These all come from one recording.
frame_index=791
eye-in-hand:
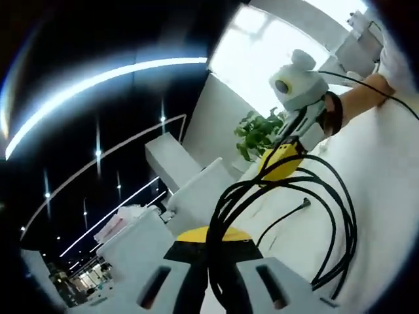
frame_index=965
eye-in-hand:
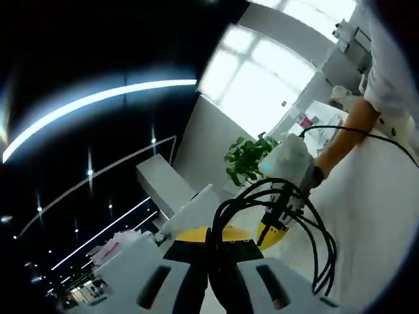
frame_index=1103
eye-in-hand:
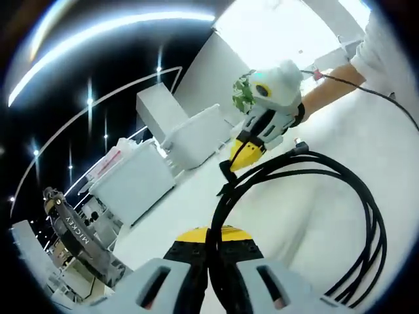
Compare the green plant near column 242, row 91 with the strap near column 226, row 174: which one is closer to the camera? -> The strap.
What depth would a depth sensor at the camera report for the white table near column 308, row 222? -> 11 cm.
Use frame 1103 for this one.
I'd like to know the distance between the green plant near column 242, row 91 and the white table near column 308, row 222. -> 97 cm.
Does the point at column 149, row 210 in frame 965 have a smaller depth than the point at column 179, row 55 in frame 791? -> No.
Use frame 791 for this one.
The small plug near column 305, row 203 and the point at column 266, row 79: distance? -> 252 cm.
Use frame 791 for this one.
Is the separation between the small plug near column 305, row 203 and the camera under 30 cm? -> Yes.
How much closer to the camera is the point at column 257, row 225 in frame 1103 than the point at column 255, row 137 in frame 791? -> 65 cm.
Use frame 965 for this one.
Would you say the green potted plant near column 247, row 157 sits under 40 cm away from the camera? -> No.
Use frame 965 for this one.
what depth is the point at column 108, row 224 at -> 348 cm.
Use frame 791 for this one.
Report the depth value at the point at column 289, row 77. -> 14 cm.
